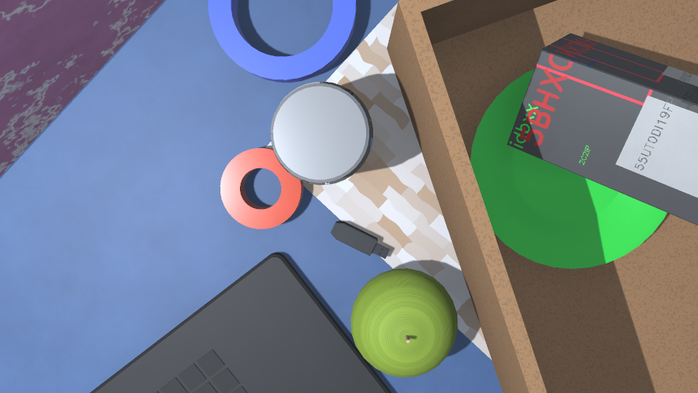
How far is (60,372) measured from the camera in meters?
0.527

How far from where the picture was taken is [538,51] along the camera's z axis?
0.492m

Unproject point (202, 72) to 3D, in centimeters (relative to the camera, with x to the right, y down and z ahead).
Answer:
(-11.6, -9.8, 50.3)

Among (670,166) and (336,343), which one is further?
(336,343)

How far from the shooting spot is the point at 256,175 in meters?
0.509

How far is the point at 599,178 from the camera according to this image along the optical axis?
41.1 centimetres

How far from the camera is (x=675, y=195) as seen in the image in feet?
1.279

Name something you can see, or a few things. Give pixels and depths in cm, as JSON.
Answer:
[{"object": "jar", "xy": [322, 132], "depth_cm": 39.9}, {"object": "plug", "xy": [358, 239], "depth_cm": 49.9}]

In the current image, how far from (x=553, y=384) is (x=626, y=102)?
0.244 metres

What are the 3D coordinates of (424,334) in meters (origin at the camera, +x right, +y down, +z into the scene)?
(0.053, 0.096, 0.443)

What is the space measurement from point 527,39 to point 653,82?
0.125m

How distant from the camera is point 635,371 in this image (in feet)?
1.678

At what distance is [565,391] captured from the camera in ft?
1.688

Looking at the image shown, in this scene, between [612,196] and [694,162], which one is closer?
[694,162]

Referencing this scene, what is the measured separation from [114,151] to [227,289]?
0.468 ft

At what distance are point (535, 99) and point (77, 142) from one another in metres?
0.352

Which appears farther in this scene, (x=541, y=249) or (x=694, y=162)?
(x=541, y=249)

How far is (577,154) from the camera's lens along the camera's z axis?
413 mm
